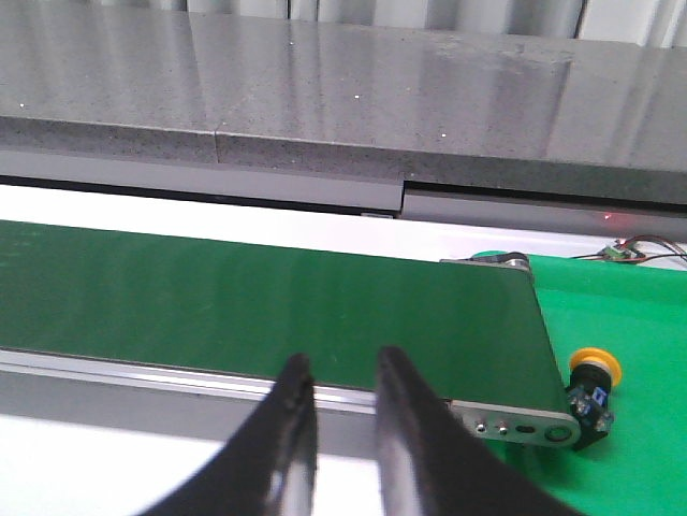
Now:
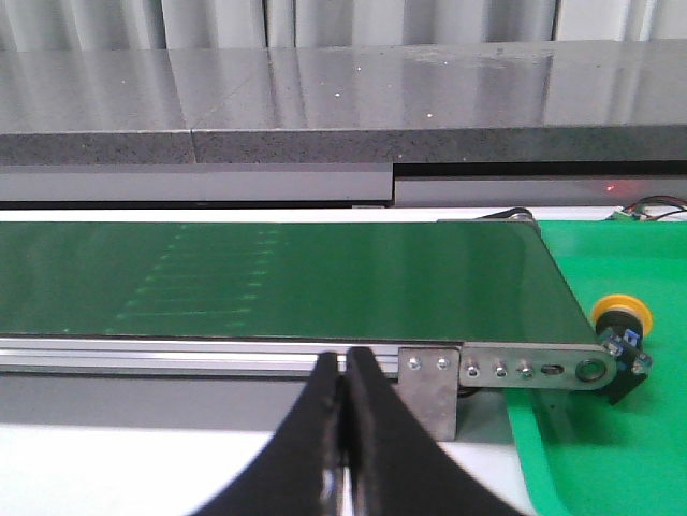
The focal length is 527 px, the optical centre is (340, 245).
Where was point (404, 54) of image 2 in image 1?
[425, 43]
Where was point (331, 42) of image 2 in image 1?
[354, 17]
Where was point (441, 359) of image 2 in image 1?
hidden
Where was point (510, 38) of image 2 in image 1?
[533, 28]
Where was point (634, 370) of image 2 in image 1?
[597, 427]
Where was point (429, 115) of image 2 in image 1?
[443, 135]
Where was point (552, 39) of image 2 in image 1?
[575, 35]
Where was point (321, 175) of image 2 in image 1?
[335, 183]
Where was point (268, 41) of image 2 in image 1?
[291, 9]
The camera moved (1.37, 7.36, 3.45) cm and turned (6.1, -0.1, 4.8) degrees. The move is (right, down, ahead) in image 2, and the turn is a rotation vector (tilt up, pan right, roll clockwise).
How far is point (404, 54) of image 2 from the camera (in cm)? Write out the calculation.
In image 1: (425, 43)
Lens distortion: small
Without the rotation = (425, 43) rotated by (-6.1, 0.1, -4.8) degrees = (409, 99)
Parallax in y = 99 − 54 = 45 px
Pixels from centre = 99 − 245 = -146 px
Depth = (focal length × move down − pixels from centre × move ahead) ÷ parallax = (527 × 7.36 − (-146) × 3.45) ÷ 45 = (3878.72 − (-503.7)) ÷ 45 = 4382.42 ÷ 45 = 97.4 cm
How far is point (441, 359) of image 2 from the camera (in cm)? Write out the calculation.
In image 1: hidden, so can't triangulate
Depth ≈ 29.1 cm
